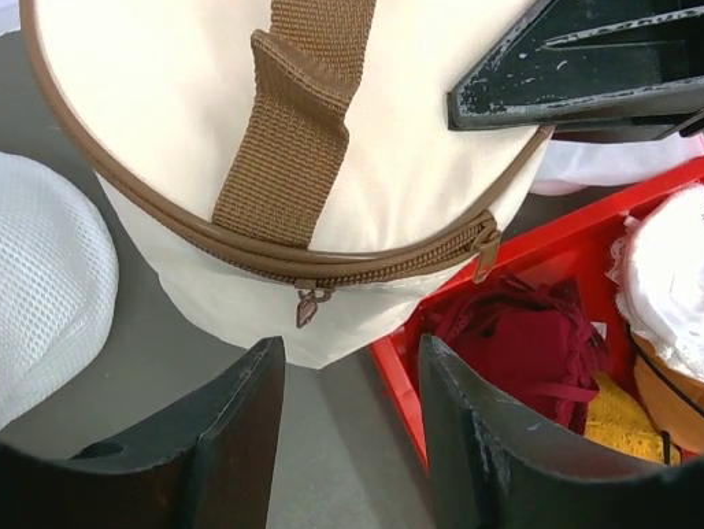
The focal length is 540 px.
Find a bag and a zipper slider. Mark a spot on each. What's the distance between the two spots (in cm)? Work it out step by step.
Bag: at (288, 177), depth ≈ 13.2 cm
Zipper slider: at (485, 245), depth ≈ 15.8 cm
Gap in the image plane ≈ 5.7 cm
Depth gap = 15.8 - 13.2 = 2.6 cm
Distance = √(gap in the image plane² + depth gap²) = √(5.7² + 2.6²) = 6.3 cm
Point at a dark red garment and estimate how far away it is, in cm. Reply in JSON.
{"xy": [528, 339], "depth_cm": 34.2}
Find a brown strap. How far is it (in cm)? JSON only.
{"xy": [308, 60], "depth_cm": 11.9}
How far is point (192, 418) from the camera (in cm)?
8.9
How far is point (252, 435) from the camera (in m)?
0.107
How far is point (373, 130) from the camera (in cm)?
16.0
